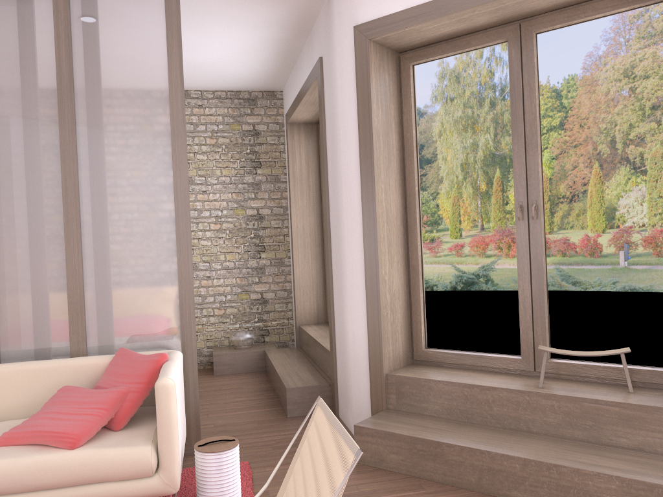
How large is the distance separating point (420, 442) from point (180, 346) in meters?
1.70

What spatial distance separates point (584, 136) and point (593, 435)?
172 cm

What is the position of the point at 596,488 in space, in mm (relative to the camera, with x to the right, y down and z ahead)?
(1268, 1148, 2747)

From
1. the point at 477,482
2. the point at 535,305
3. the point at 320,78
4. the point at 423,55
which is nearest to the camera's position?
the point at 477,482

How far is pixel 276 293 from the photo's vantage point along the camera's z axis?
6862mm

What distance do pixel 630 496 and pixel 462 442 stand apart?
33.8 inches

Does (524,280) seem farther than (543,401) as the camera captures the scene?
Yes

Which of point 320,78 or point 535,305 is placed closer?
point 535,305

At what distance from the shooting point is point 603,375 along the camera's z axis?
11.2 feet

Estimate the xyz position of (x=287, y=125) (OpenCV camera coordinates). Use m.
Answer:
(-0.50, -1.39, 6.45)

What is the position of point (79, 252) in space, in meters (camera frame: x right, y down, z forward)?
(-1.64, 0.03, 3.74)

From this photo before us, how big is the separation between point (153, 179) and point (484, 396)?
8.37 feet

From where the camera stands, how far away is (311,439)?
2.21 meters

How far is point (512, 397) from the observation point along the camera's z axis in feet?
11.1

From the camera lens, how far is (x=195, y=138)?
21.9ft

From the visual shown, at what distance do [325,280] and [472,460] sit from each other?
3598mm

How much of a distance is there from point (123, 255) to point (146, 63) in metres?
1.30

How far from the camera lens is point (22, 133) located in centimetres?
373

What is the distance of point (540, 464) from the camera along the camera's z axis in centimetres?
291

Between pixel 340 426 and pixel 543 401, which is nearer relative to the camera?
pixel 340 426

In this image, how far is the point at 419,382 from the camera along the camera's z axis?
377cm

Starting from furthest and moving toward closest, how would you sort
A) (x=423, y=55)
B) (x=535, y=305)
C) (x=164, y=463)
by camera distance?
(x=423, y=55), (x=535, y=305), (x=164, y=463)

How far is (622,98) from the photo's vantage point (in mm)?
3315
